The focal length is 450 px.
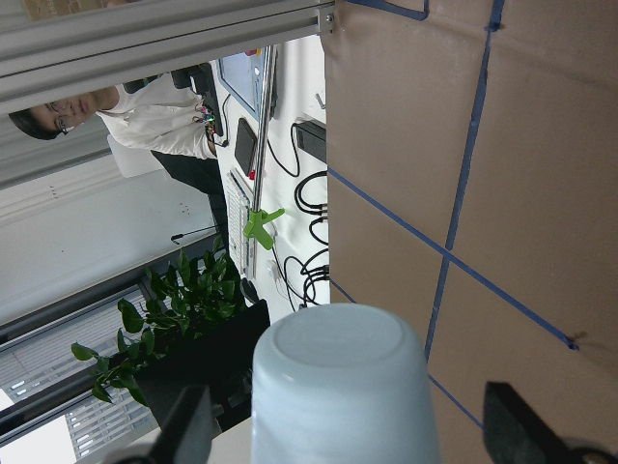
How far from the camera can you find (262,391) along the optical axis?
0.143m

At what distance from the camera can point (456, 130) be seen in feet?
1.457

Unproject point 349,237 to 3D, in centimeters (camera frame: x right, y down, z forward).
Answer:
(6.0, 0.8, 71.1)

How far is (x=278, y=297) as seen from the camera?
54.63 inches

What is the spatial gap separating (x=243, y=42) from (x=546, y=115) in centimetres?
29.8

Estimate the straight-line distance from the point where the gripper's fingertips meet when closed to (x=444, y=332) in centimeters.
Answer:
47.4

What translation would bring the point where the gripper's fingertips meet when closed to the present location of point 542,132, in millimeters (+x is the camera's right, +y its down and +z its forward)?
(178, -139, 209)

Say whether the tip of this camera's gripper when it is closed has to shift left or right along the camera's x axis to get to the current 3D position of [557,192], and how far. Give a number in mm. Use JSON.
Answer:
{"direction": "right", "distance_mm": 196}

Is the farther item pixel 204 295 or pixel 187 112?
pixel 204 295

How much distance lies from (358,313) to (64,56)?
372 mm

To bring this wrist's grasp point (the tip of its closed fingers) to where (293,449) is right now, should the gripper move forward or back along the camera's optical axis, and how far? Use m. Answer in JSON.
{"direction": "back", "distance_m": 0.025}

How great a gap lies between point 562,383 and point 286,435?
0.429m

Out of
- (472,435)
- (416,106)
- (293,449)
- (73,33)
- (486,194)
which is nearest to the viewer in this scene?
(293,449)

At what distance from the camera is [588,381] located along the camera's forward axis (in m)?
0.430

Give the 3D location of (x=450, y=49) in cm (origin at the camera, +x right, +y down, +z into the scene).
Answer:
(12.8, -16.7, 41.2)

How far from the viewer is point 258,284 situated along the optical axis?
1.532 metres

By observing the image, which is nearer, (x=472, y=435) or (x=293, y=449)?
(x=293, y=449)

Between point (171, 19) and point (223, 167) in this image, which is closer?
point (171, 19)

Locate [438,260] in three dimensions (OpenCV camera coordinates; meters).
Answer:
(0.156, 0.035, 0.548)

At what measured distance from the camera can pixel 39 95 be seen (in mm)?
388

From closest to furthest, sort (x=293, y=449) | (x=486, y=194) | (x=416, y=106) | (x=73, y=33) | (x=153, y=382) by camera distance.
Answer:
1. (x=293, y=449)
2. (x=73, y=33)
3. (x=486, y=194)
4. (x=416, y=106)
5. (x=153, y=382)

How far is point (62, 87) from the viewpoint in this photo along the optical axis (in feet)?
1.297

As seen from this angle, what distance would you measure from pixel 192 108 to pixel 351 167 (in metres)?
1.051

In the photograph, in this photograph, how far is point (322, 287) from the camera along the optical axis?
0.994m

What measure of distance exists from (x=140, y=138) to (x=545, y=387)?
4.763 feet

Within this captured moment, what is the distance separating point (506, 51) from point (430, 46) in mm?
84

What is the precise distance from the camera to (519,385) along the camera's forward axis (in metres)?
0.515
